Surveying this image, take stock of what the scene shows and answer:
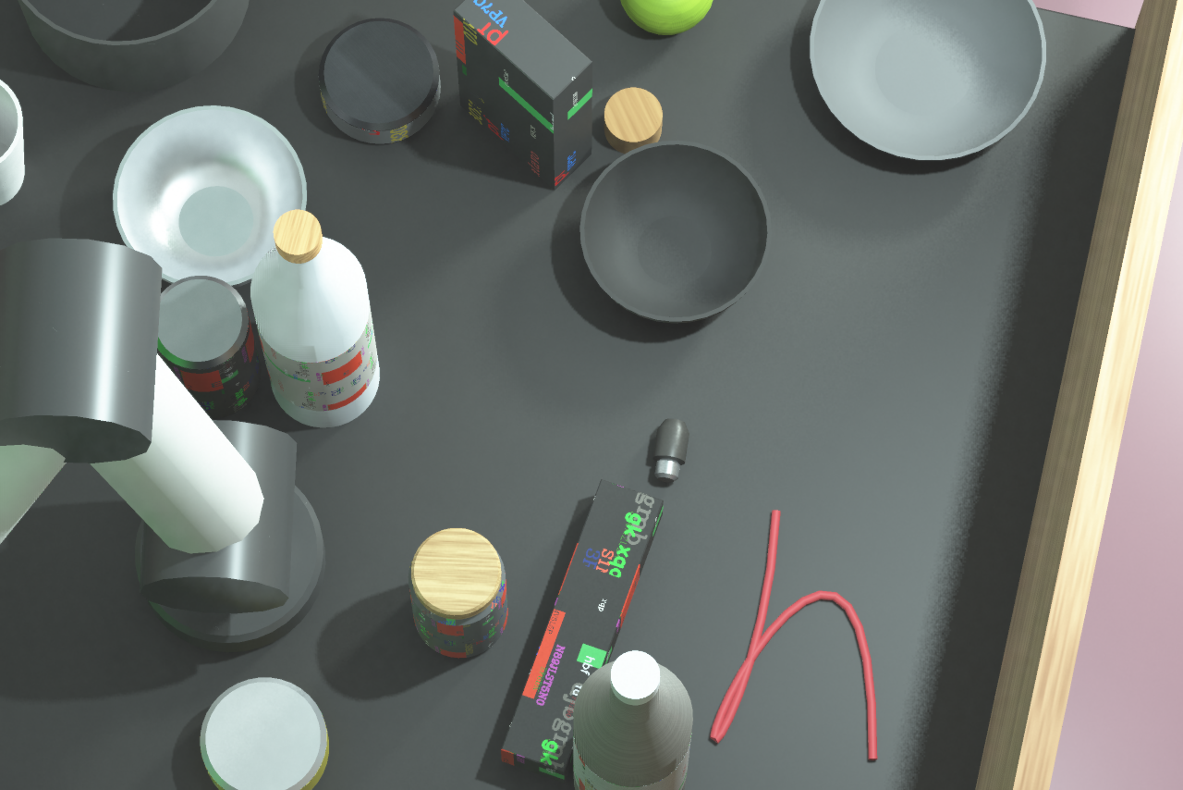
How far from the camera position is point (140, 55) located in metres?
2.896

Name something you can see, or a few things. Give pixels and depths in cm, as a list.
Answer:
- can (379, 80): 293.1 cm
- bowl (207, 192): 293.9 cm

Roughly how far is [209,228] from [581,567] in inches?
14.44

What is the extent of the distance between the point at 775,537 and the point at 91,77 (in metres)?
0.584

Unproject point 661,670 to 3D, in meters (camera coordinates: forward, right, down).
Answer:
(2.639, 0.044, 0.174)

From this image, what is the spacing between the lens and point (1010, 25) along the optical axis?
295.9 centimetres

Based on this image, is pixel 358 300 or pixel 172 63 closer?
pixel 358 300

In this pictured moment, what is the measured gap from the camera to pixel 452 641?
2.796 meters

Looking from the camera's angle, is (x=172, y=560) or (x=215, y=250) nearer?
(x=172, y=560)

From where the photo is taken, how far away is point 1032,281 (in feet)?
9.600

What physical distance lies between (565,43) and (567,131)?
0.090 m

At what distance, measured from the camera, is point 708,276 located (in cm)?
292.2

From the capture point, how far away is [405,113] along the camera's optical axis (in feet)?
9.594

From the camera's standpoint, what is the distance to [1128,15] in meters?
3.634

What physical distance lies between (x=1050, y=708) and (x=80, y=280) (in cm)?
60.4

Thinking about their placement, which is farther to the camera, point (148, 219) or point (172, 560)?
point (148, 219)

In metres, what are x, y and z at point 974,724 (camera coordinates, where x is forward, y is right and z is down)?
(2.833, 0.260, 0.224)

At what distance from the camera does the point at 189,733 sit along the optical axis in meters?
2.830
